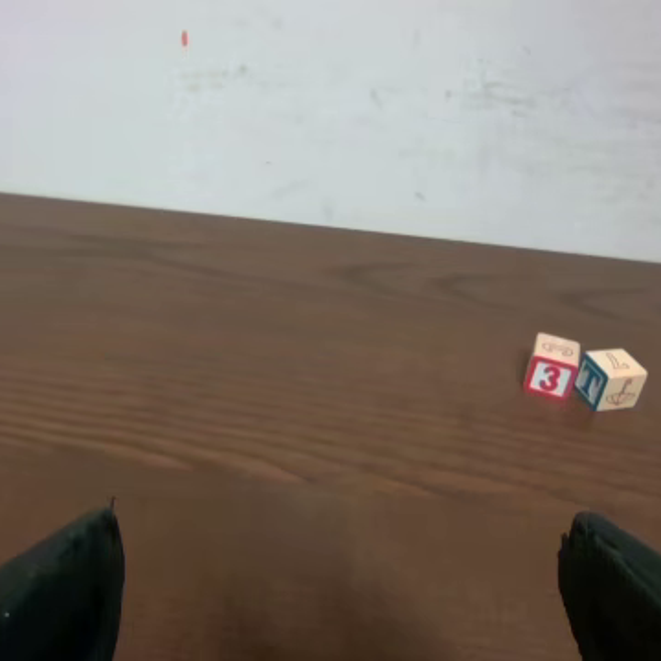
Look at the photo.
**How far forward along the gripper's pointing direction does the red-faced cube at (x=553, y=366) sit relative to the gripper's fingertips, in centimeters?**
26.6 centimeters

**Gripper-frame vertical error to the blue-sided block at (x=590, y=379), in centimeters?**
down by 12.6 centimeters

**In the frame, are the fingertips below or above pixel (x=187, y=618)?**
above

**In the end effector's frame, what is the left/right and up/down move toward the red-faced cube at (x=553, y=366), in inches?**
right by 5.4 inches, down by 4.6 inches

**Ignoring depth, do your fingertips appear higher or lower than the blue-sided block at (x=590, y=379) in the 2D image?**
lower

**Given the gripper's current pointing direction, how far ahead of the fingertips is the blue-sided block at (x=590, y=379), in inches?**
10.4 inches

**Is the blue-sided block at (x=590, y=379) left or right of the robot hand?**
right

